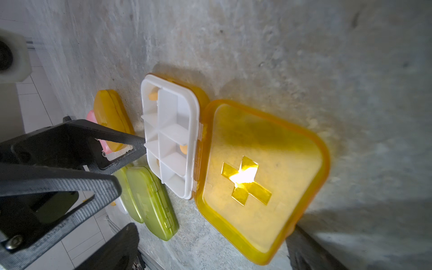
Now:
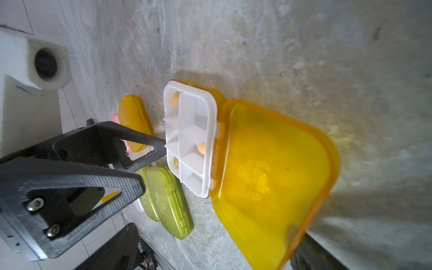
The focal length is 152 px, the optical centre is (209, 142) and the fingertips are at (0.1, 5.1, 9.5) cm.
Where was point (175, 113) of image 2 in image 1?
[154, 110]
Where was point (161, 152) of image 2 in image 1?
[140, 151]
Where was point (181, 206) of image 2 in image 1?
[165, 206]
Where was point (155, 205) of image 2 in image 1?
[138, 206]
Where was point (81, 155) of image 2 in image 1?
[48, 157]
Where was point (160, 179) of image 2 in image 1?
[141, 179]
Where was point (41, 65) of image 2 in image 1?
out of view
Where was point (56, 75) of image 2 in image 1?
[12, 67]
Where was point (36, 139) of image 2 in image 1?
out of view
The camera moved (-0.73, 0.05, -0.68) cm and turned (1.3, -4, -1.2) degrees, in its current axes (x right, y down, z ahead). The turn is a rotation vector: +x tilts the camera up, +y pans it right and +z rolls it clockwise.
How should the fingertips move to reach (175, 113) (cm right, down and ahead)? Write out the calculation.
Match in image 1: (154, 110)
Lens distortion: small
With the camera's turn undone = (154, 110) rotated by (-1.3, 4, 1.2) degrees = (167, 113)
Parallax in x = 167 - 175 = -8 px, too small to triangulate
Depth ≈ 15.2 cm
Right of the camera = (x - centre x) * depth / focal length = (175 - 209) * 15.2 / 152 = -3.4 cm
Down from the camera = (y - centre y) * depth / focal length = (113 - 142) * 15.2 / 152 = -2.9 cm
Offset = (right, down, depth) - fingertips = (-3.4, -2.9, 15.2) - (0.1, 5.1, 9.5) = (-3.5, -8.0, 5.7) cm
Would the fingertips close on that exact spot? no
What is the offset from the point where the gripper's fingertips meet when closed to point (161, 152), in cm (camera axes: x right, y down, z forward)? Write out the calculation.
Match in image 1: (140, 151)
Lens distortion: small
With the camera's turn undone = (140, 151) rotated by (-1.3, 4, 1.2) degrees = (152, 153)
Parallax in x = 152 - 161 = -9 px, too small to triangulate
Depth ≈ 18.8 cm
Right of the camera = (x - centre x) * depth / focal length = (161 - 209) * 18.8 / 152 = -5.9 cm
Down from the camera = (y - centre y) * depth / focal length = (152 - 142) * 18.8 / 152 = 1.2 cm
Offset = (right, down, depth) - fingertips = (-5.9, 1.2, 18.8) - (0.1, 5.1, 9.5) = (-6.0, -3.9, 9.3) cm
Would the fingertips close on that exact spot? no
